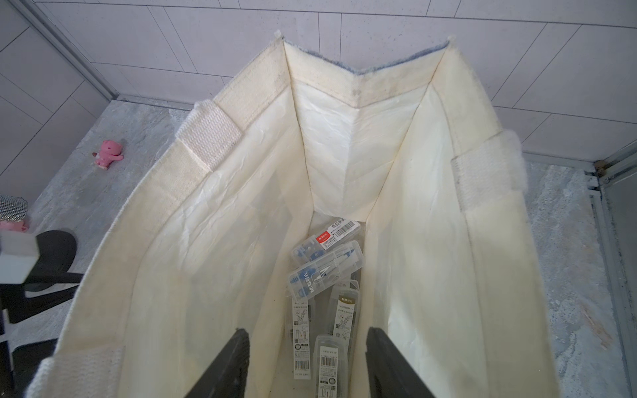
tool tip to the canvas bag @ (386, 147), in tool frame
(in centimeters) right by 8.0 cm, up by 3.8 cm and forward by 17.9 cm
